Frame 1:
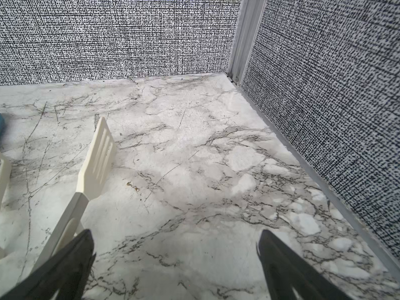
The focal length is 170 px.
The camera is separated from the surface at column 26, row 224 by 15 centimeters.
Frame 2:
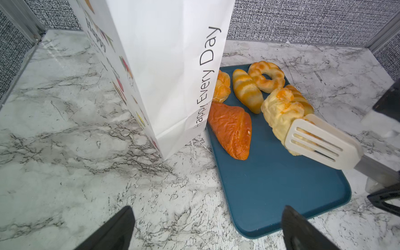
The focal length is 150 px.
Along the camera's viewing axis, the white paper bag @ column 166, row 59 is 14 centimeters out.
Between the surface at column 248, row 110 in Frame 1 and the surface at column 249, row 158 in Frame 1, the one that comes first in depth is the surface at column 249, row 158 in Frame 1.
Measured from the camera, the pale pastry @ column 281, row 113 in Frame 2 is 25 centimeters away.
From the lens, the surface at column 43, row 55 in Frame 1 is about 32 centimeters away.
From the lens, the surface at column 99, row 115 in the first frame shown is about 27 centimeters away.
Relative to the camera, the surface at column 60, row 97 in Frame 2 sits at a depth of 36 centimeters.
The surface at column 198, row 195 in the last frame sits 29 centimeters from the camera.
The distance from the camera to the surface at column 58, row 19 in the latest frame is 47 centimeters.
